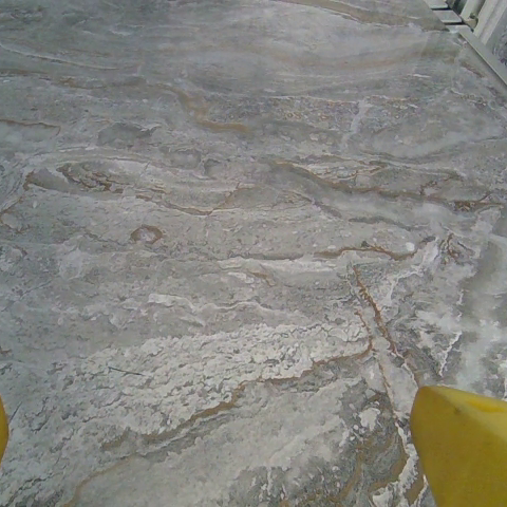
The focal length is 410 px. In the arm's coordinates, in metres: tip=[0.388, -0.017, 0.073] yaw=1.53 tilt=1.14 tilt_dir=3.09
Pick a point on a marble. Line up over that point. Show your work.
Marble: at (204, 210)
Spot straight below the gripper: (207, 467)
Gap right in the picture ≈ -0.001 m
Gap up in the picture ≈ 0.117 m
Picture right, in the arm's axes = (cos(yaw), sin(yaw)) = (cos(1.53), sin(1.53)) = (0.041, 0.999)
Picture up, in the arm's axes = (-sin(yaw), cos(yaw)) = (-0.999, 0.041)
Move = gap right · picture right + gap up · picture up = -0.001 · (0.041, 0.999) + 0.117 · (-0.999, 0.041) = (-0.117, 0.004) m
Goal = tip + move = (0.388, -0.017) + (-0.117, 0.004) = (0.271, -0.013) m
Length of the move = √((-0.117)² + 0.004²) = 0.117 m
Lined up before moving (within 0.02 m)? 0.117 ≥ 0.02, so no
